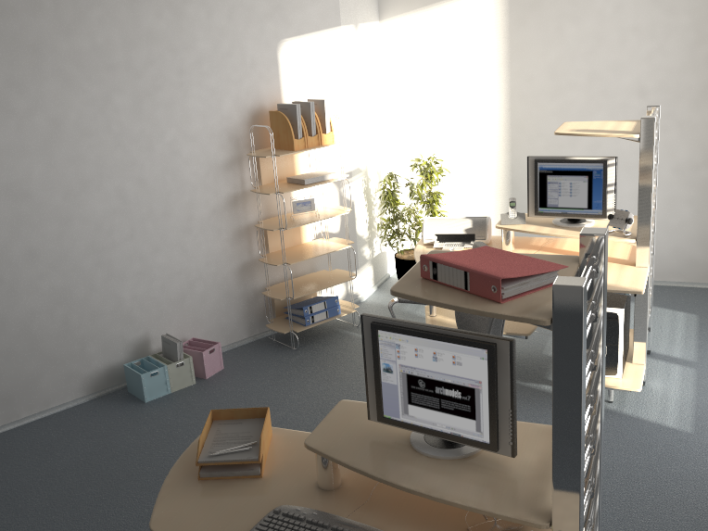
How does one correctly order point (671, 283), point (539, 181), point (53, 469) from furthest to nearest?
point (671, 283), point (539, 181), point (53, 469)

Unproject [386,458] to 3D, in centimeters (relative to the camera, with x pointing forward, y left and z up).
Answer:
(258, -10, -61)

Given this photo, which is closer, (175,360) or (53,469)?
(53,469)

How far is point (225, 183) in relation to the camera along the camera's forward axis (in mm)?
5630

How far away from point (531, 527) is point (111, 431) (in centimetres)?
304

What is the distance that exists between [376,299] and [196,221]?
1779mm

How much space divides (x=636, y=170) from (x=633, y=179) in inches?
2.6

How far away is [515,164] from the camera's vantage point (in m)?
6.68

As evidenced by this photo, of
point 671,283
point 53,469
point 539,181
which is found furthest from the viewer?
point 671,283

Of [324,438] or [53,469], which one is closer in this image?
[324,438]

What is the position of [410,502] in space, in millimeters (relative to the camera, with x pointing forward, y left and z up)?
(2616, -181, -755)

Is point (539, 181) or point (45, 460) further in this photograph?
point (539, 181)

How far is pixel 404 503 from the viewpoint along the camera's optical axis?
8.58 feet

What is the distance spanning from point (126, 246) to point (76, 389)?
965 millimetres

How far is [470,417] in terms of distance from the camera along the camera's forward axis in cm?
249

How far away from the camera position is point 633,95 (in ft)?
20.4

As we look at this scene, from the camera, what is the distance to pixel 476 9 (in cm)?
644

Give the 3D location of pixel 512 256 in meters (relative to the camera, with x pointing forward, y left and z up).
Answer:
(2.41, -0.46, 0.03)

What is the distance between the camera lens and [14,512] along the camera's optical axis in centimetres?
401

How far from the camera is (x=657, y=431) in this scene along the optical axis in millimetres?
4385

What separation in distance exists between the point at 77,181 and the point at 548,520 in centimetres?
369

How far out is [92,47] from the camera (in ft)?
15.9

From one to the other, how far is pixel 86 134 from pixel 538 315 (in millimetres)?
3645
